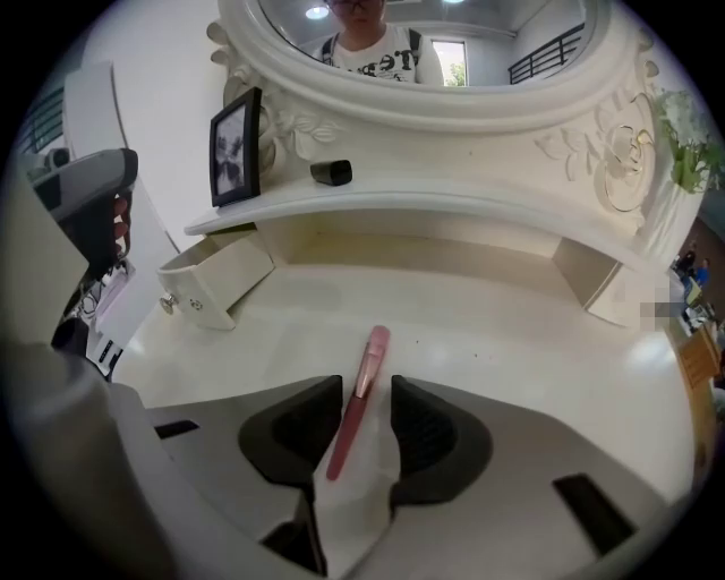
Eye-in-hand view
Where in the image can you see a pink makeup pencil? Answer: (x=372, y=344)
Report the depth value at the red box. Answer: not in this picture
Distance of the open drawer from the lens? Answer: 0.139 m
